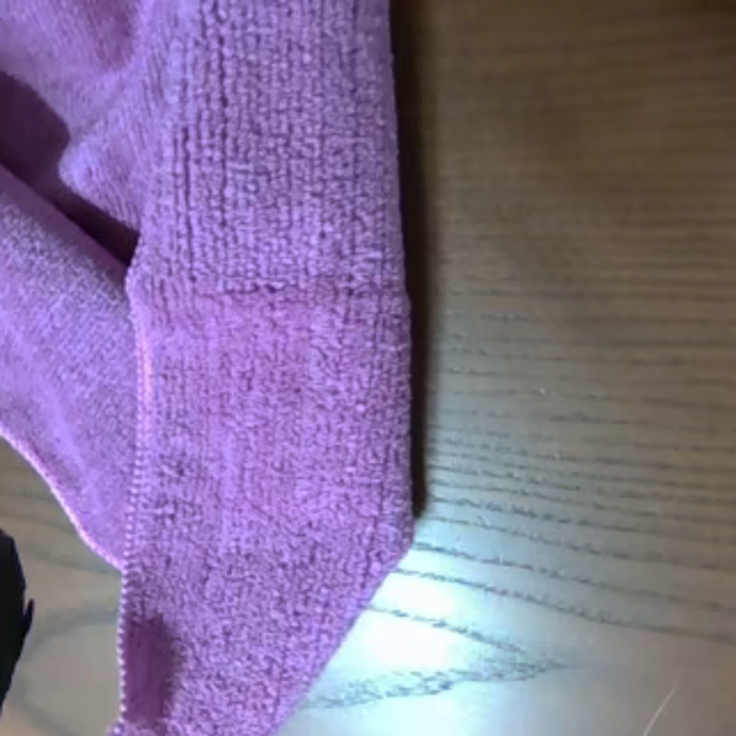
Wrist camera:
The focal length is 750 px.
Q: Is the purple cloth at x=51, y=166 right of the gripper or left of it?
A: left
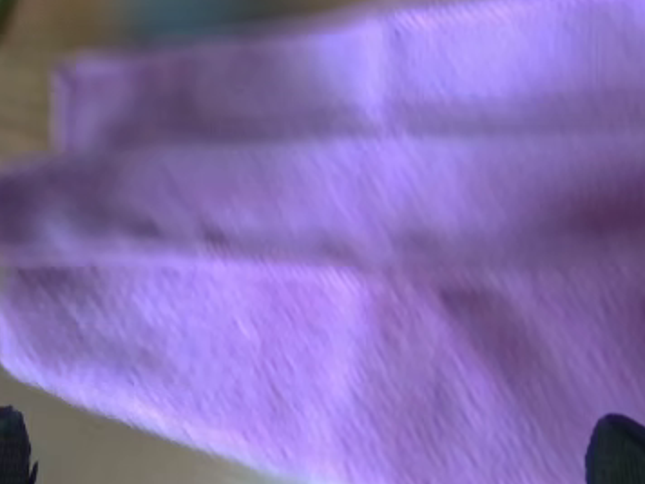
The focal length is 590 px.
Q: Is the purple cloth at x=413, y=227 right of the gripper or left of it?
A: right
